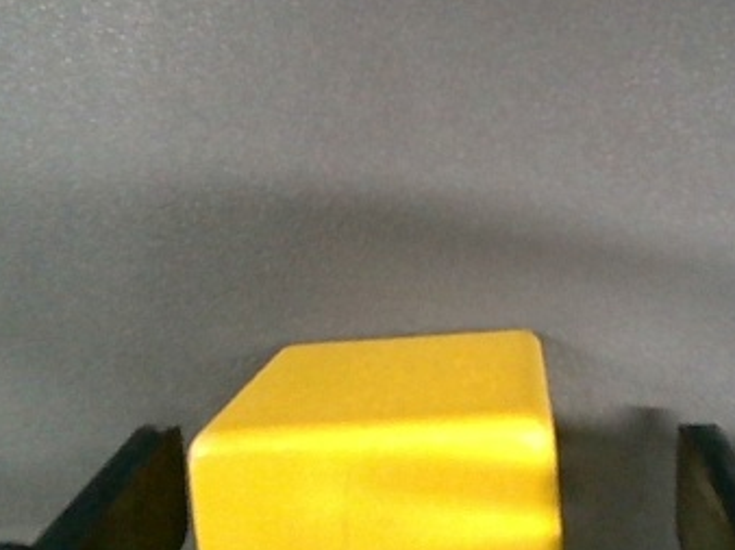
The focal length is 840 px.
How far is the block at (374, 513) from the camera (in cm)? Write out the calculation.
True size ~ 4.9 cm
Opposite edges: (193, 526), (560, 501)
Size in pixels = sqrt((560 - 193)**2 + (526 - 501)**2) = 368 px
Depth = focal length * true size / size in pixels = 840 * 4.9 / 368 = 11.2 cm
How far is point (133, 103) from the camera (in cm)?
16.0
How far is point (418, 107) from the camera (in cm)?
15.9
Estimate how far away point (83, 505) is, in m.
0.123
